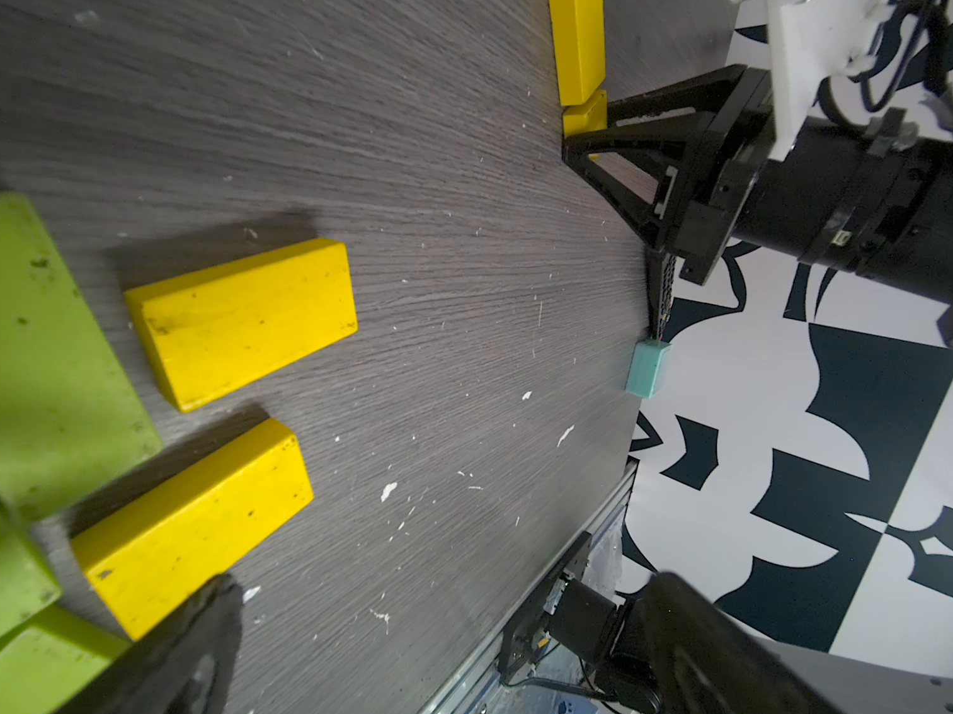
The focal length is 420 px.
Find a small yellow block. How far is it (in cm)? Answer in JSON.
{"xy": [149, 555], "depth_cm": 11.4}
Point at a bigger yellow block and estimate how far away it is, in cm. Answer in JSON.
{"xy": [577, 58], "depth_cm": 21.9}
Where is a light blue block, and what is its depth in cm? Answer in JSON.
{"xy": [649, 350], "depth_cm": 50.7}
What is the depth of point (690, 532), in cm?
66.6
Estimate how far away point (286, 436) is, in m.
0.14
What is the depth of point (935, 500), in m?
0.49
